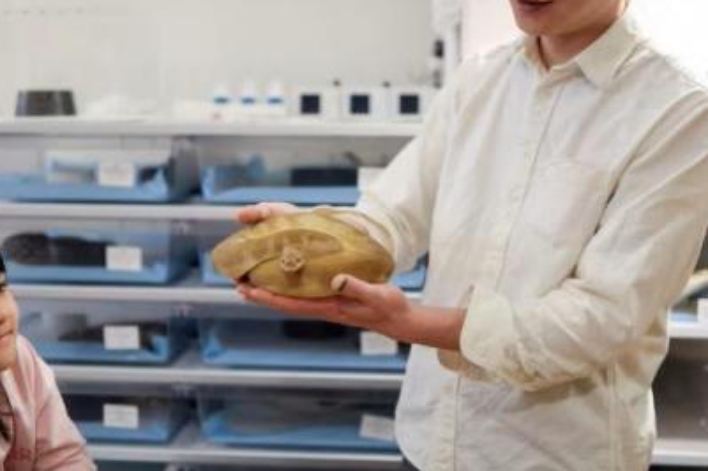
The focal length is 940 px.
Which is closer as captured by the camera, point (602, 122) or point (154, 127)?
point (602, 122)

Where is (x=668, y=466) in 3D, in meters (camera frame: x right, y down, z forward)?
(0.68, 0.50, 2.05)

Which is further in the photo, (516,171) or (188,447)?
(188,447)

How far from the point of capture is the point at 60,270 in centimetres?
203

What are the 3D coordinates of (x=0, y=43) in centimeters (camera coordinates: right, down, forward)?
(-90, -49, 236)

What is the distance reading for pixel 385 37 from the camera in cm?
245

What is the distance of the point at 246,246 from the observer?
1.07 m

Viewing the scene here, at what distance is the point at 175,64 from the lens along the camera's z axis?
2479mm

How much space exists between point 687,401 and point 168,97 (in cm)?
147

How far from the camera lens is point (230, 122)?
1960mm

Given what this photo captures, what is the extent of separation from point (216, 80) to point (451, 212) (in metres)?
1.47

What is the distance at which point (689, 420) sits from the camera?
2.02m

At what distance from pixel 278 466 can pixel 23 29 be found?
1.27m

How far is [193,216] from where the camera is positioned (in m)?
1.96

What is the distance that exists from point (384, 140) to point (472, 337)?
111 centimetres

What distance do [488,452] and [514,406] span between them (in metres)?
0.06

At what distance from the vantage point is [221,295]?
197 centimetres

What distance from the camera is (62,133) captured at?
6.53ft

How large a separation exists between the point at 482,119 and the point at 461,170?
0.07 metres

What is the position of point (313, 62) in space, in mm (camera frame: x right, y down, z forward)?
(-107, -455, 2461)

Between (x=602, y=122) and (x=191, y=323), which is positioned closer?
(x=602, y=122)
